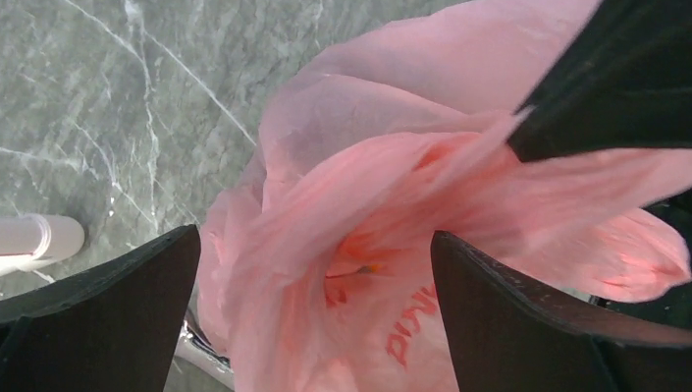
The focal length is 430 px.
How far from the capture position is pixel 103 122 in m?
0.344

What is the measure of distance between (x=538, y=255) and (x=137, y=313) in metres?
0.125

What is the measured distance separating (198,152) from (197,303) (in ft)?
0.388

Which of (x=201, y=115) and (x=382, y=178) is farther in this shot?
(x=201, y=115)

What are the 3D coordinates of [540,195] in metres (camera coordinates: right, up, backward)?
(0.060, 0.000, -0.134)

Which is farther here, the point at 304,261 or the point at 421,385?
the point at 421,385

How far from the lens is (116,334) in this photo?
3.62 inches

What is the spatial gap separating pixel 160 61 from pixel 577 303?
0.357 m

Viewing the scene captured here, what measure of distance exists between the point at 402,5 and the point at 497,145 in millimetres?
253

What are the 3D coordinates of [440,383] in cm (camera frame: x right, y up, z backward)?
(3.7, -7.4, -16.8)

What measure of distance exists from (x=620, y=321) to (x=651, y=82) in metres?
0.063

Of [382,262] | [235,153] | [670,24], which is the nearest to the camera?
[670,24]

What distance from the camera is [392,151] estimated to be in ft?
0.471

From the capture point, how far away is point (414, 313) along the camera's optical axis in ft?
0.553

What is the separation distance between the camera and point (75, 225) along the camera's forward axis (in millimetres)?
318

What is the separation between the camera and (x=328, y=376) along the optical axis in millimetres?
161

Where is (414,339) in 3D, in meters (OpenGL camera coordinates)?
(0.027, -0.057, -0.169)

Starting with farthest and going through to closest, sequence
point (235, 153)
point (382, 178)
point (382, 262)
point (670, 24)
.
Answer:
1. point (235, 153)
2. point (382, 262)
3. point (382, 178)
4. point (670, 24)

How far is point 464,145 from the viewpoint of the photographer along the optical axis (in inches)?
5.47

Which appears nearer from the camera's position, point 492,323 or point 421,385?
point 492,323

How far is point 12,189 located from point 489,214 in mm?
383

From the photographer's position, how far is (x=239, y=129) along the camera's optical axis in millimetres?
339

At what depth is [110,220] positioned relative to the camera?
0.335 meters
